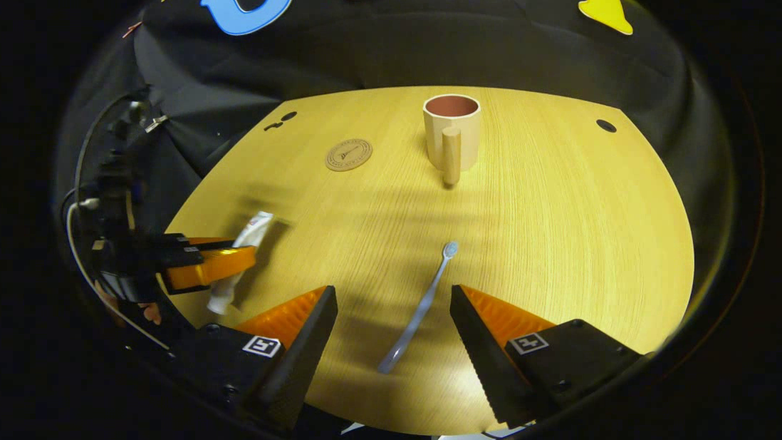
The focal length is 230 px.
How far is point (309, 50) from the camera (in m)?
0.474
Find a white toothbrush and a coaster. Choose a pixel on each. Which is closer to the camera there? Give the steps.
White toothbrush: pixel (450, 248), depth ≈ 23.2 cm
Coaster: pixel (349, 154), depth ≈ 40.5 cm
Depths: 23.2 < 40.5
Answer: white toothbrush
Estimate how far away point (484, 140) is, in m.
0.356
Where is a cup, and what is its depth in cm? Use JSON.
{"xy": [450, 109], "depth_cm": 31.7}
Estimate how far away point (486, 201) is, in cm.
27.6
